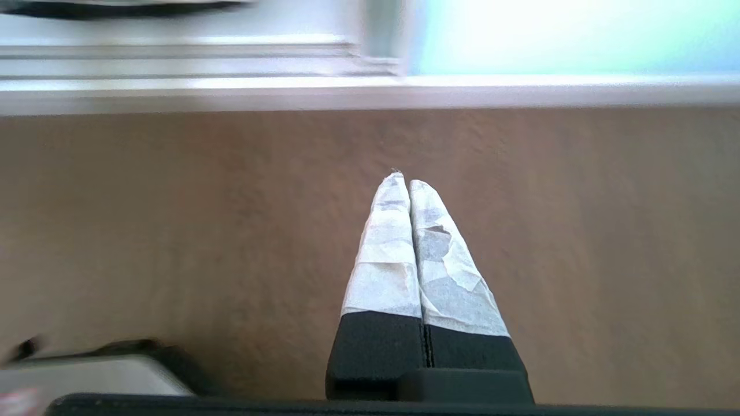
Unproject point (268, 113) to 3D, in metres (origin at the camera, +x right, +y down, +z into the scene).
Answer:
(-0.206, -0.188, 0.733)

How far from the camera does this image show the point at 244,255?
66.4cm

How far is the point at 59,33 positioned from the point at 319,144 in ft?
1.666

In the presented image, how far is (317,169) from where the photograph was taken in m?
0.710

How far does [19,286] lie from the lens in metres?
0.629

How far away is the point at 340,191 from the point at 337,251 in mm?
114

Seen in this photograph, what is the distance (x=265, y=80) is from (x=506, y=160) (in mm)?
486

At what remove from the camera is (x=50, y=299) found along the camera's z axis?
2.054 feet

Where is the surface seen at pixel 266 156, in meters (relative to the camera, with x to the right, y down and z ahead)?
(-0.203, -0.100, 0.711)

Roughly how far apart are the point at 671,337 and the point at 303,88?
832 millimetres

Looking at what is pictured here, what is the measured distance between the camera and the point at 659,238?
0.739 meters

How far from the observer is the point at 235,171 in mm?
700

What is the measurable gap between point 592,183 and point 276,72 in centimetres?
65.4

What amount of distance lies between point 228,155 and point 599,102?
2.494ft

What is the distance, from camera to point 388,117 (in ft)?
2.441

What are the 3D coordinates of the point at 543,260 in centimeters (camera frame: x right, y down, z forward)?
(32.5, 9.9, 70.4)

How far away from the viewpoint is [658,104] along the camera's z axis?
0.788 meters

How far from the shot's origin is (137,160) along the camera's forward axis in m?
0.695
